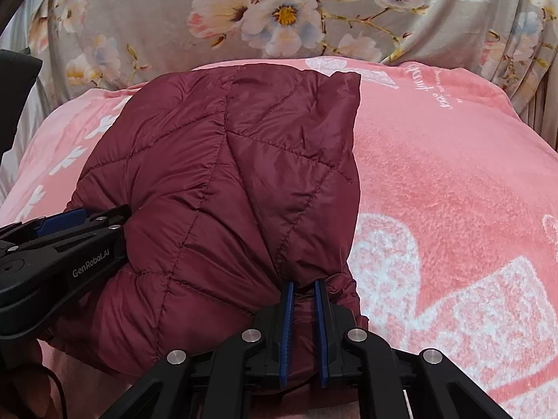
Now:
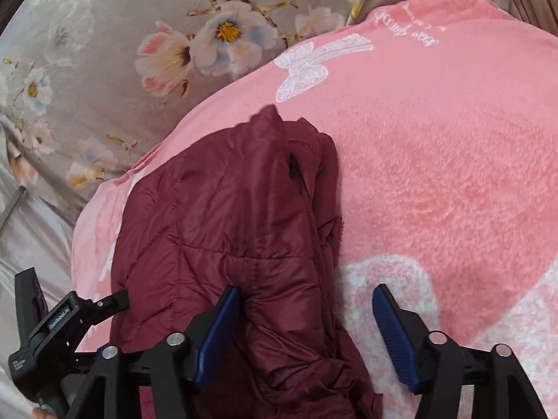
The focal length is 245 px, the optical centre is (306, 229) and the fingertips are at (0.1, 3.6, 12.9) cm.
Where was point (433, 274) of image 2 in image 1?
[418, 238]
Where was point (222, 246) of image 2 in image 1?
[279, 142]
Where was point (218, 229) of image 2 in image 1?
[278, 130]
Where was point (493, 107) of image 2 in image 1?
[479, 163]
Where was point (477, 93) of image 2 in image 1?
[469, 151]
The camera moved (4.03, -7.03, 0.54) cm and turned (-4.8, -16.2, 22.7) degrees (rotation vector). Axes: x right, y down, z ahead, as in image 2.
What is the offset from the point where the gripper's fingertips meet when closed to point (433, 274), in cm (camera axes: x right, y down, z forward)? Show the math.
In image 1: (418, 238)
Lens distortion: too large to triangulate
Depth ≈ 12.5 cm
Right of the camera ≈ 7.2 cm
Down from the camera ≈ 2.6 cm
From the fingertips = (right, down, depth) - fingertips = (7.2, 2.6, 12.5) - (0.1, 3.6, 12.9) = (7.1, -1.0, -0.4) cm
If I closed now, would that point be between the fingertips? no
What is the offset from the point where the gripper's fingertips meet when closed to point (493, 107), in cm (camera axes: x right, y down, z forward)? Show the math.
In image 1: (479, 163)
Lens distortion: too large to triangulate
Depth ≈ 15.9 cm
Right of the camera ≈ 17.7 cm
Down from the camera ≈ -11.5 cm
From the fingertips = (right, down, depth) - fingertips = (17.7, -11.5, 15.9) - (0.1, 3.6, 12.9) = (17.6, -15.1, 3.0) cm
If I closed now, would that point be between the fingertips? no
